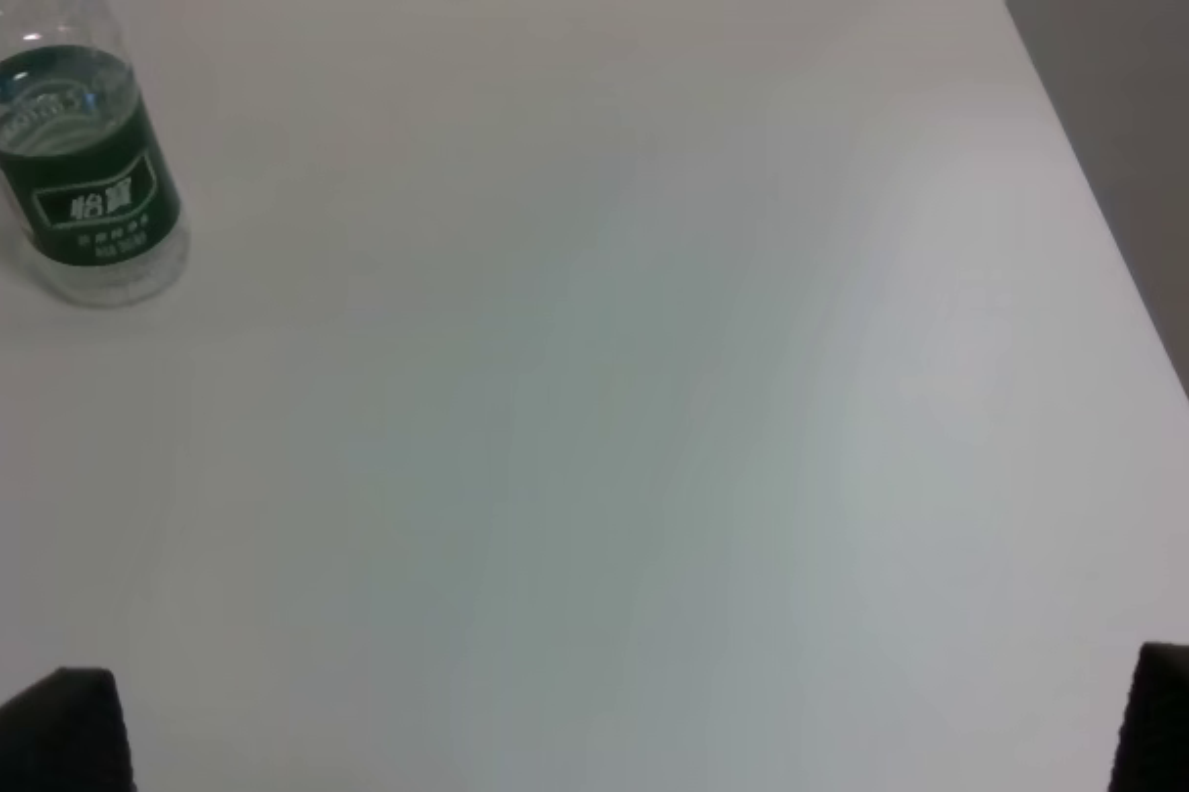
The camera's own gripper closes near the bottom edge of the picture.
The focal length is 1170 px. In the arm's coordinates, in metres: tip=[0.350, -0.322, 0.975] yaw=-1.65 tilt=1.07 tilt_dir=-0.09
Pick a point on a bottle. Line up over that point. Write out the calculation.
Bottle: at (83, 176)
Where the gripper would land: below the image
Error right in the image ≈ -0.178 m
Error up in the image ≈ 0.290 m
Image right, in the arm's axes = (cos(yaw), sin(yaw)) = (cos(-1.65), sin(-1.65)) = (-0.079, -0.997)
Image up, in the arm's axes = (-sin(yaw), cos(yaw)) = (0.997, -0.079)
Move = error right * image right + error up * image up = -0.178 * (-0.079, -0.997) + 0.290 * (0.997, -0.079) = (0.303, 0.155) m
Goal = tip + move = (0.350, -0.322) + (0.303, 0.155) = (0.653, -0.167) m
Length of the move = sqrt(0.303^2 + 0.155^2) = 0.340 m
Lined up before moving (within 0.02 m)? 0.340 >= 0.02, so no
